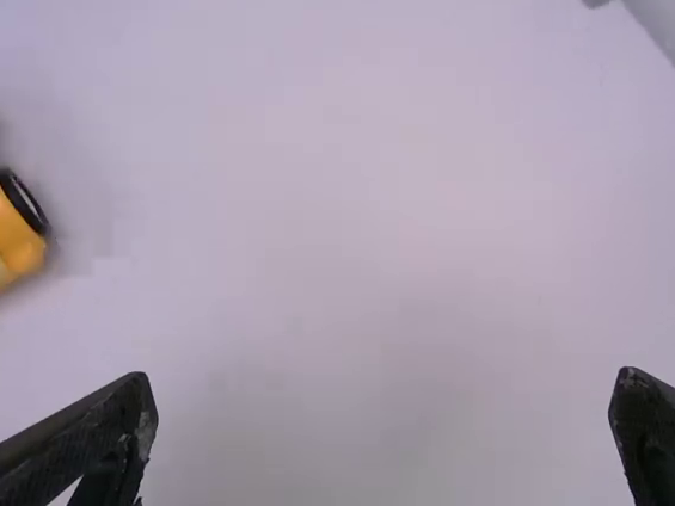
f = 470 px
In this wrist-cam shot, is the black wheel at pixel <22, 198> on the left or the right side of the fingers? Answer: left
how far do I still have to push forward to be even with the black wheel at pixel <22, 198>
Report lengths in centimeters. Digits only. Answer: 7.5
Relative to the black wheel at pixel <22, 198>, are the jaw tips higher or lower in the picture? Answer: lower
